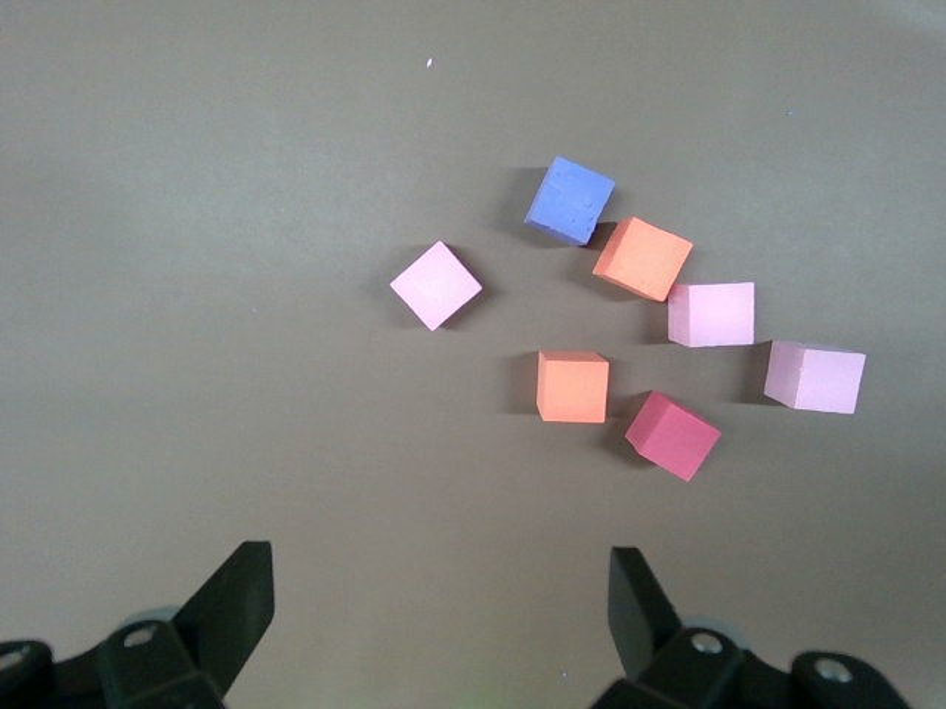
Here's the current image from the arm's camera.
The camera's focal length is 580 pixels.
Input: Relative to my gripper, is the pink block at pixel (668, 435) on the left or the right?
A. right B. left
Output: A. right
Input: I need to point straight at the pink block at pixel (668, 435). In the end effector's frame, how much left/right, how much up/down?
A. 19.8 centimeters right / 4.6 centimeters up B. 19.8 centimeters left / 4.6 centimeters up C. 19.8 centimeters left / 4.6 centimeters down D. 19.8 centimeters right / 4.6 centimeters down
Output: D. 19.8 centimeters right / 4.6 centimeters down
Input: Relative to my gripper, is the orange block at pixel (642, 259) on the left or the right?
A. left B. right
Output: B. right
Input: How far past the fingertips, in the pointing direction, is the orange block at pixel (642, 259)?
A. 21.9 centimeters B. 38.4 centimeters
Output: B. 38.4 centimeters
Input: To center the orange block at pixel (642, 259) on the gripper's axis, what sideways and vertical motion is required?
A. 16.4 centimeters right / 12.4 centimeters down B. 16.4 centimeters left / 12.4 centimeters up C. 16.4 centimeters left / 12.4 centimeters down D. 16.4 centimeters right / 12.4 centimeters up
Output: D. 16.4 centimeters right / 12.4 centimeters up
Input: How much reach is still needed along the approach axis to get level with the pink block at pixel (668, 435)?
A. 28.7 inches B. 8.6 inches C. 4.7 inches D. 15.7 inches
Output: D. 15.7 inches
